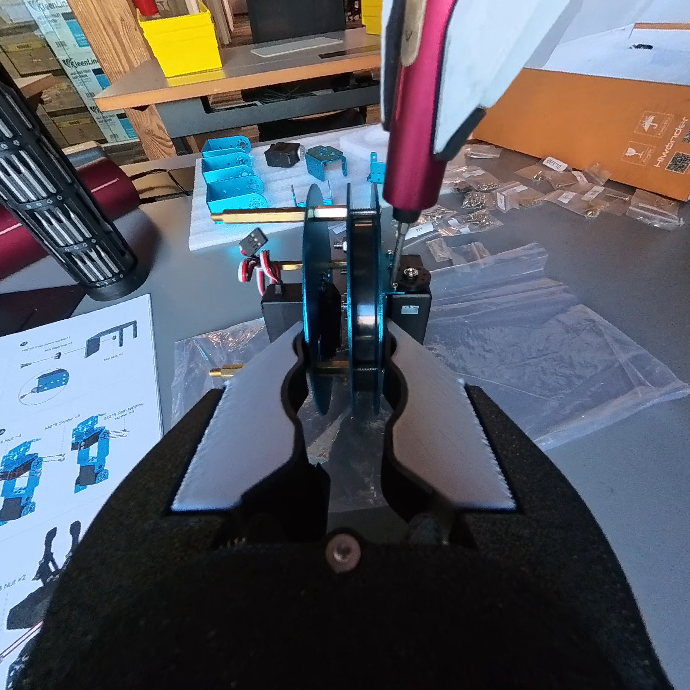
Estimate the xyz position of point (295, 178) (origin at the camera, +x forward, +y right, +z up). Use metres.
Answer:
(0.432, -0.067, 0.227)

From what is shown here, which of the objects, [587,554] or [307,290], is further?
[307,290]

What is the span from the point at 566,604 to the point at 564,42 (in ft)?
2.26

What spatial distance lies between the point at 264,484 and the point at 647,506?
19.2cm

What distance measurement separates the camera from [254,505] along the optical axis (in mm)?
63

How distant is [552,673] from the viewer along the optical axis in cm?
3.9

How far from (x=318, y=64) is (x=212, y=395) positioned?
1.23 metres

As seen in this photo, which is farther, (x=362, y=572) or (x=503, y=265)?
(x=503, y=265)

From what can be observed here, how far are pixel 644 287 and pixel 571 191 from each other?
6.32 inches

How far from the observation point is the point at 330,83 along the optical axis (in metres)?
1.12

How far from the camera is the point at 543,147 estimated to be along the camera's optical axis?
0.40 m

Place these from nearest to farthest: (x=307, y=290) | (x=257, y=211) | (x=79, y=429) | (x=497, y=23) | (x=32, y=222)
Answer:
(x=497, y=23) → (x=307, y=290) → (x=257, y=211) → (x=79, y=429) → (x=32, y=222)

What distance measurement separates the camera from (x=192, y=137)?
6.534 feet

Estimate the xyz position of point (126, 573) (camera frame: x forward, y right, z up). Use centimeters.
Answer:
(5.2, -3.7, -3.8)

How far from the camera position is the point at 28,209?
0.778ft

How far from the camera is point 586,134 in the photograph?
355 mm

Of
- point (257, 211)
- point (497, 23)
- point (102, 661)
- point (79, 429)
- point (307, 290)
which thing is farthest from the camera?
point (79, 429)

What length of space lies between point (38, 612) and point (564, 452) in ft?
0.90

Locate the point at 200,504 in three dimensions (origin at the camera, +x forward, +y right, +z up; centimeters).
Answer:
(6.2, -2.9, -3.2)

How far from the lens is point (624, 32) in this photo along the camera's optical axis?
50.0cm

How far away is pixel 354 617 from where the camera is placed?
44 mm

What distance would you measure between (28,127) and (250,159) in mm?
281

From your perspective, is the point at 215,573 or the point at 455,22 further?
the point at 455,22
